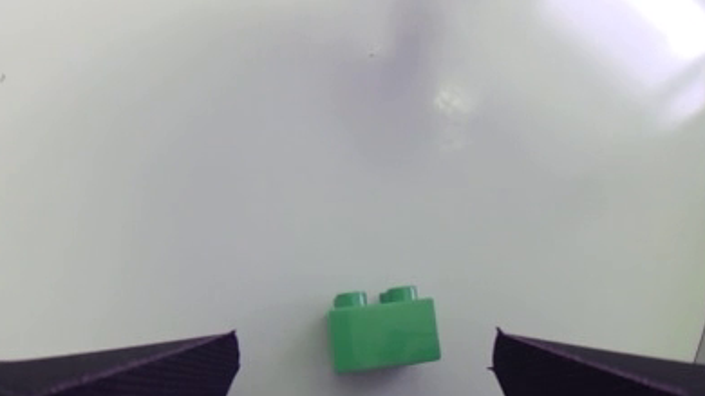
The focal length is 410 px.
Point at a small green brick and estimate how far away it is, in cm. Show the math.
Location: (384, 333)
Edges: (329, 334), (435, 322)
Size in the image = sqrt((435 - 329)^2 + (334 - 322)^2) = 107 px
Physical size: about 3.1 cm
Depth = focal length * physical size / size in the image = 410 * 3.1 / 107 = 11.9 cm
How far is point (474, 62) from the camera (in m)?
0.178
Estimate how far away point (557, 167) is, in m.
0.172
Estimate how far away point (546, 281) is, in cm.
15.9
